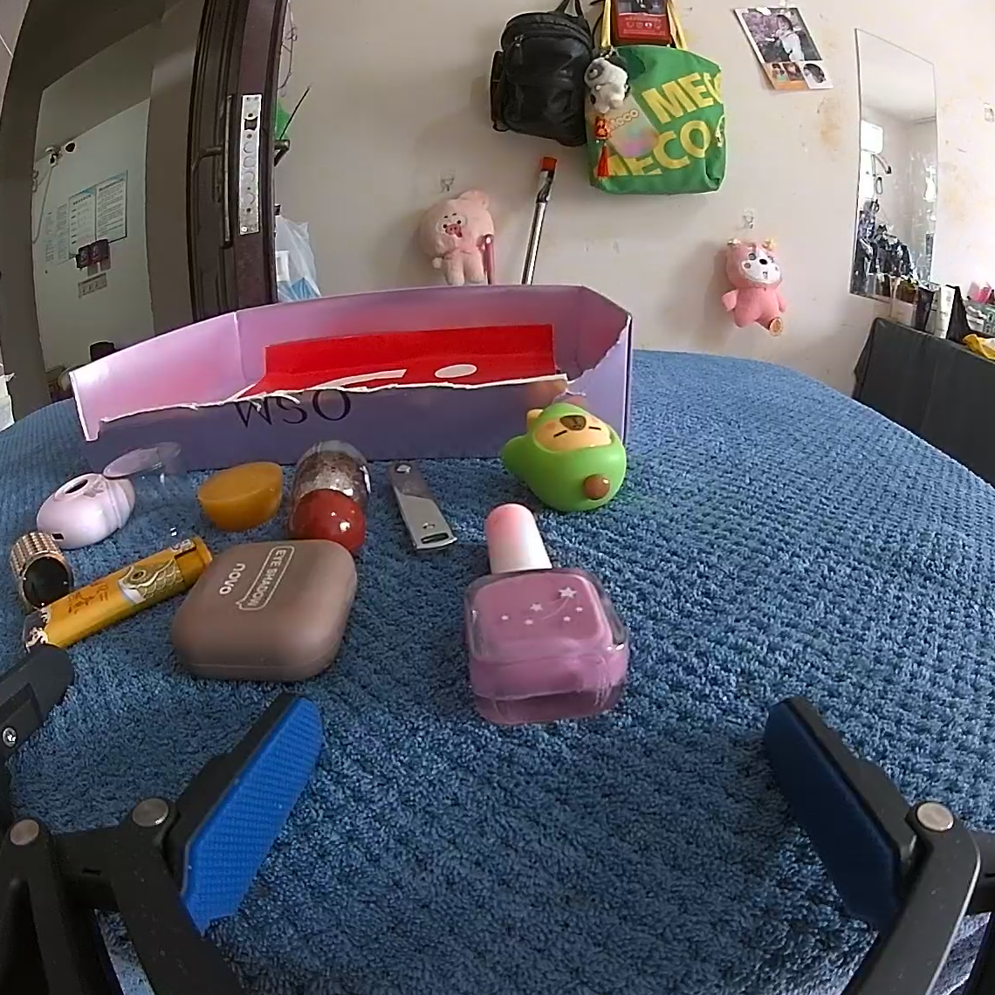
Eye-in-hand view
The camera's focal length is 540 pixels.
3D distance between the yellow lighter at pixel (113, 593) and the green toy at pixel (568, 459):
0.166 m
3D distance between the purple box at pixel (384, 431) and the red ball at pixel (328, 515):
0.086 m
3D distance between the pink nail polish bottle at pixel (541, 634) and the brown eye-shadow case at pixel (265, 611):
0.068 m
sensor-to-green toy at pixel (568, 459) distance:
0.188 m
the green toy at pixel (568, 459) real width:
0.043 m
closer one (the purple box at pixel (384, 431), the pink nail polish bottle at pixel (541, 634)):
the pink nail polish bottle
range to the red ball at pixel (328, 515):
0.159 m
